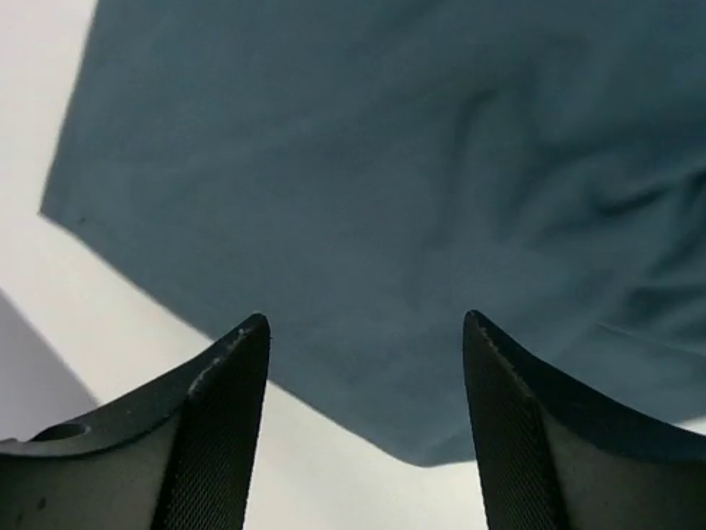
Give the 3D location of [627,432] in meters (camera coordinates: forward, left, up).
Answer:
(0.074, -0.036, -0.022)

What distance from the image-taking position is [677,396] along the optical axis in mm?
261

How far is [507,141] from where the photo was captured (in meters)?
0.251

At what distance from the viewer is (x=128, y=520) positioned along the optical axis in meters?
0.065

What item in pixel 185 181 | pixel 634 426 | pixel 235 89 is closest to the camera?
pixel 634 426

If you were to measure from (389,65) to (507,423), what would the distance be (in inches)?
7.94

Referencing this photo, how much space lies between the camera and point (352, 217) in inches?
11.70

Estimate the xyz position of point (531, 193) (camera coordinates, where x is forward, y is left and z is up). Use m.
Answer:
(0.253, -0.081, 0.032)

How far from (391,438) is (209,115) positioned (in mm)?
211

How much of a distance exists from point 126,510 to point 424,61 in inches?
9.14

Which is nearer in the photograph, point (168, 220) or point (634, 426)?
point (634, 426)

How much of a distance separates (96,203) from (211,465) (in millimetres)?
314

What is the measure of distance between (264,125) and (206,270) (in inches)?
3.97

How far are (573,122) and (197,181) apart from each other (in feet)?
0.675

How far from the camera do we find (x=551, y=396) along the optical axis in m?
0.090

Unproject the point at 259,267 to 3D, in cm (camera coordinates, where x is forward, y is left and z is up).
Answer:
(33.2, 5.4, -0.1)

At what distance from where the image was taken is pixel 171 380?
9.9cm

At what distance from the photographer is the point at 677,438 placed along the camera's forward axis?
7.0 centimetres

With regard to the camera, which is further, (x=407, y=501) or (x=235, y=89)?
(x=407, y=501)

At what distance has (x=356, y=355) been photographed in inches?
12.83

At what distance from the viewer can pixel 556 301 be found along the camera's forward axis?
26.9cm

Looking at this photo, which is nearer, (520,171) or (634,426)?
(634,426)

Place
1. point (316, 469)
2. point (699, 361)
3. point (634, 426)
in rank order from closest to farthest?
point (634, 426)
point (699, 361)
point (316, 469)
